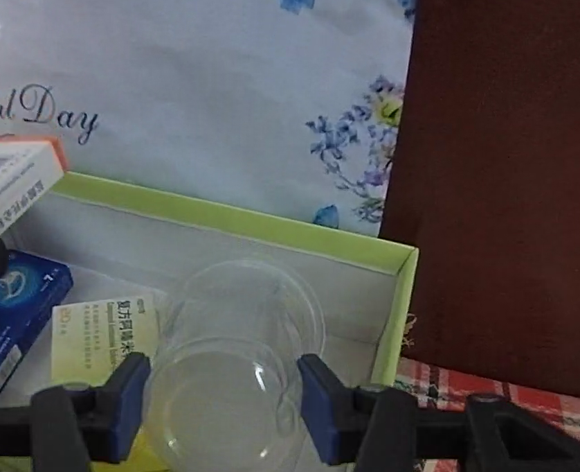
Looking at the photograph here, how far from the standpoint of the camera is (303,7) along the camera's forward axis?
0.645ft

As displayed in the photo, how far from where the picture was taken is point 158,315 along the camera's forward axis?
1.009 feet

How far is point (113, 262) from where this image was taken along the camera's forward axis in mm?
319

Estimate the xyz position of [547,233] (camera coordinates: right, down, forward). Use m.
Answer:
(0.129, -0.002, 0.234)

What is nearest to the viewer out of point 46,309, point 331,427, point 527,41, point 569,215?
point 331,427

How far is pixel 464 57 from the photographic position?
0.195m

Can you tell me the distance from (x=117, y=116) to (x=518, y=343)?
262 millimetres

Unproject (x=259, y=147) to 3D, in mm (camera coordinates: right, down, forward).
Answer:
(-14, -42, 245)

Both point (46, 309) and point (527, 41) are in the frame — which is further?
point (46, 309)

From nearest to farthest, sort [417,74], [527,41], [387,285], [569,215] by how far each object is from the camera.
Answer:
1. [527,41]
2. [417,74]
3. [569,215]
4. [387,285]

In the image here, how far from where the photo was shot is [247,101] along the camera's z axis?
0.757 ft

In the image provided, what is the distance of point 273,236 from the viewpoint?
0.881ft

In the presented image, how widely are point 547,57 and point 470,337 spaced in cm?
17.0

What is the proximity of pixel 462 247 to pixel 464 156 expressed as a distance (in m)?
0.052

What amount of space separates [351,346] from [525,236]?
0.123 m

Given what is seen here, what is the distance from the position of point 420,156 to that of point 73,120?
0.184 metres

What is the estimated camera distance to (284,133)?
23.7 centimetres

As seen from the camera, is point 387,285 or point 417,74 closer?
point 417,74

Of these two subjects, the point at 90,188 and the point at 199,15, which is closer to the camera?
the point at 199,15

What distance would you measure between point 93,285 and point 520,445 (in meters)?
0.301

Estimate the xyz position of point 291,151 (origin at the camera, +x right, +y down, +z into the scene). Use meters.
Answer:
(0.001, -0.040, 0.243)

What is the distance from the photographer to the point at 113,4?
212mm

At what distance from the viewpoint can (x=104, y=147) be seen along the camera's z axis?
10.53 inches
